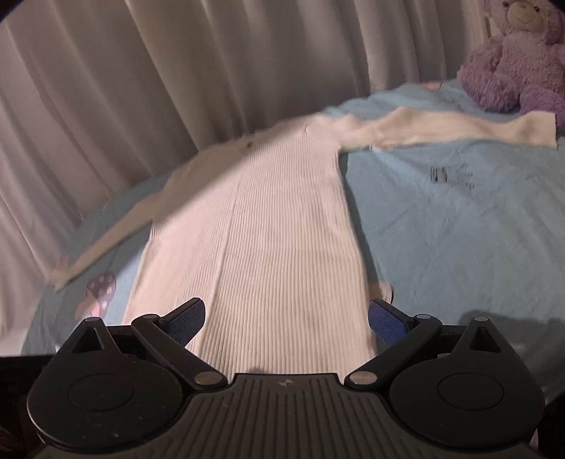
| point (232, 75) camera distance | 56 centimetres |
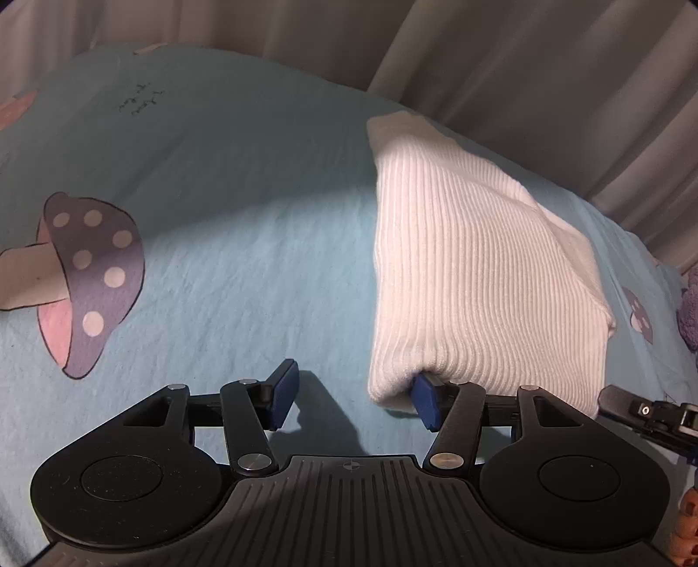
| point (112, 134) camera distance | 22 centimetres |
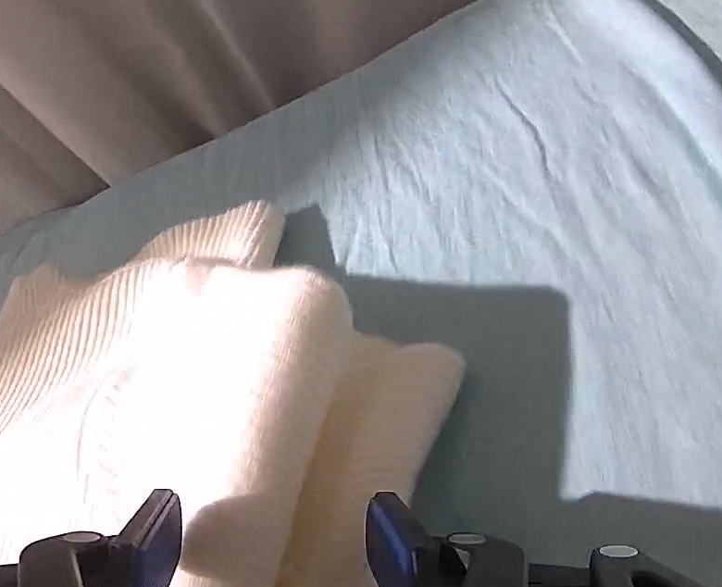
| point (663, 169) camera distance | 22 centimetres |
